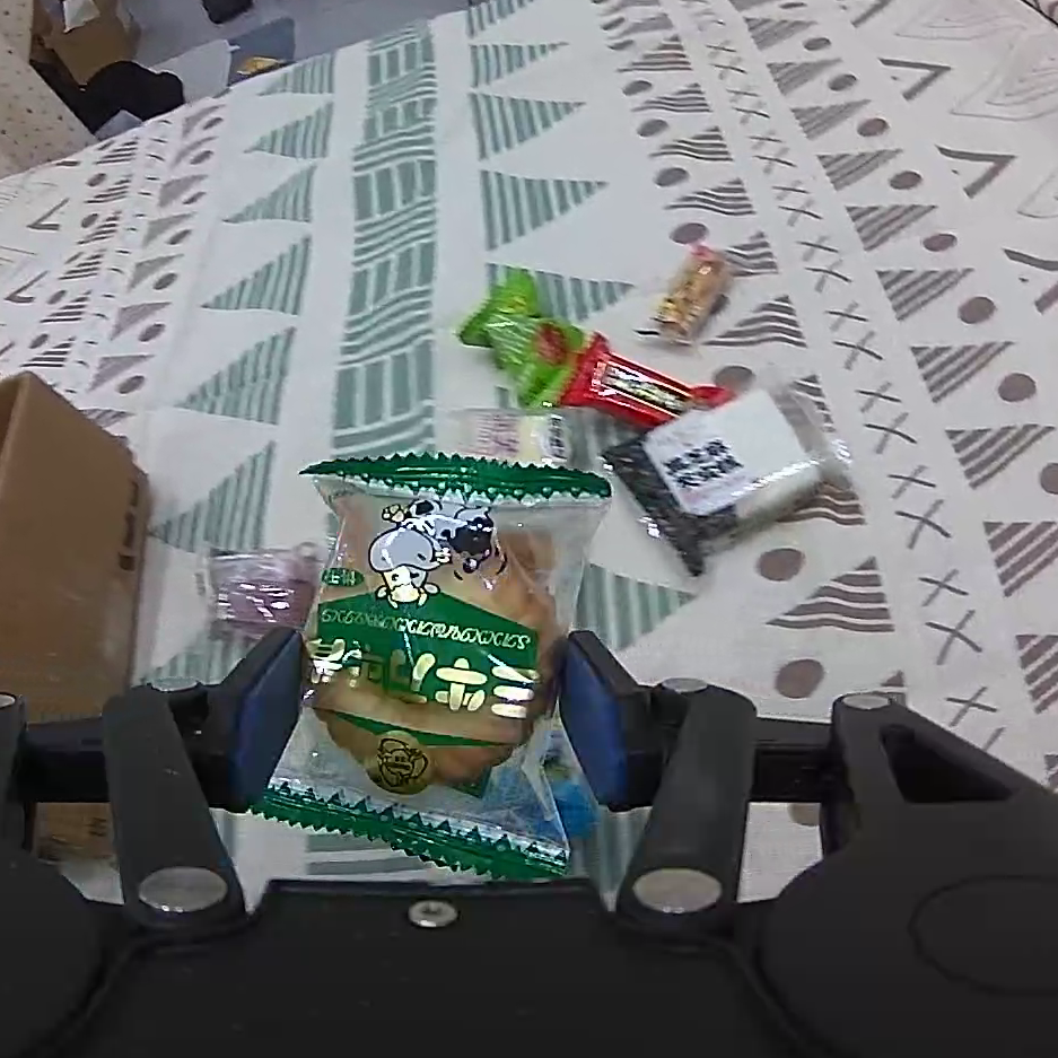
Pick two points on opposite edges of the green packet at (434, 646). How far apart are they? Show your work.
Real size ≈ 6.8 cm
Edges: (409, 851), (457, 458)
Apparent size = √((457 - 409)² + (851 - 458)²) = 396 px
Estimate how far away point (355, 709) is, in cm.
12.8
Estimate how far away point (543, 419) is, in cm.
33.7
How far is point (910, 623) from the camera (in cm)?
25.9
